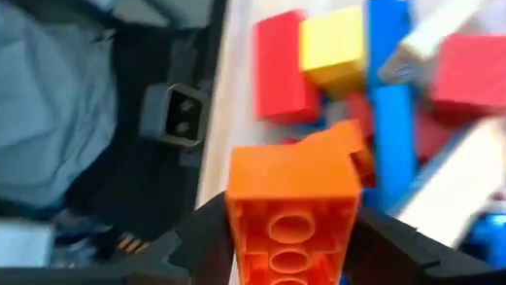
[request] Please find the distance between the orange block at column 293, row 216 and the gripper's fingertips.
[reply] Measured at the fingertips, my distance to the orange block at column 293, row 216 is 3.0 cm.
